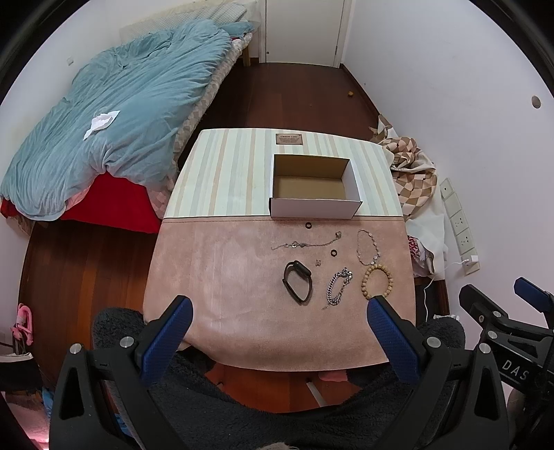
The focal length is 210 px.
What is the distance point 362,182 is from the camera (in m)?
0.497

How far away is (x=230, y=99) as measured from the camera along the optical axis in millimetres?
1407

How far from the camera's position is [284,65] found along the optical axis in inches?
70.58

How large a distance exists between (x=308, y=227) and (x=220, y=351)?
29.8 centimetres

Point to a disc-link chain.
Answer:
(369, 248)

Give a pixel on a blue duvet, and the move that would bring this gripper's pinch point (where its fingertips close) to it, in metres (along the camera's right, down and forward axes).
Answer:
[114, 114], offset (-0.449, -0.364, 0.249)

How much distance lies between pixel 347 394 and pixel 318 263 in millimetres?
634

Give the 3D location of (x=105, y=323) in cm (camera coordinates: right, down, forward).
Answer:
(-34.8, 17.8, 29.4)

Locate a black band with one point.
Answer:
(298, 282)

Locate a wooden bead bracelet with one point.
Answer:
[377,280]

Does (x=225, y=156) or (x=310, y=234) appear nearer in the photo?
(x=310, y=234)

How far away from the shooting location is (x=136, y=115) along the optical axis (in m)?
0.401

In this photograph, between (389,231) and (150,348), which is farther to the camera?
(389,231)

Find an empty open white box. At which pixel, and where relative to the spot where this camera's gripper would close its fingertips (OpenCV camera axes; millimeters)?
[313,187], offset (82, -144, 346)

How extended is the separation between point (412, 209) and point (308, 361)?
2.450ft

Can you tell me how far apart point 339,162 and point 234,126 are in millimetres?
1055

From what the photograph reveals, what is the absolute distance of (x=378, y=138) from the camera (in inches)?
36.74

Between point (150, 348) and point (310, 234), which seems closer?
point (150, 348)

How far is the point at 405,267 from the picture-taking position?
0.401 m

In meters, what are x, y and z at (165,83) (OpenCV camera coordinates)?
(-0.382, -0.512, 0.504)

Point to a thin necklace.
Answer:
(305, 244)

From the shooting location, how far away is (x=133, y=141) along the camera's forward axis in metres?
0.396

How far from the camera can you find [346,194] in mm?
466
